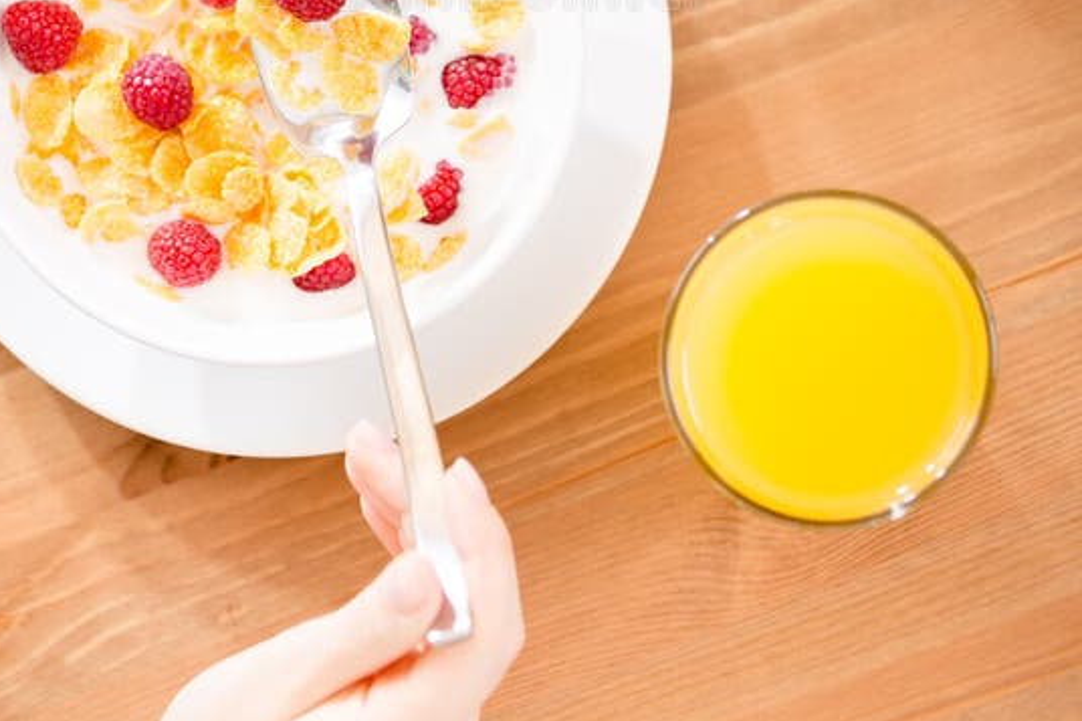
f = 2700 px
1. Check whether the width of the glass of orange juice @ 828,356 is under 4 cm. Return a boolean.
False
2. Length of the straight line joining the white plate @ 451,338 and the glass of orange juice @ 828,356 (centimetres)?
9.8 cm.
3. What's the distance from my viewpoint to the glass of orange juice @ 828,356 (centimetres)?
69.3 cm.
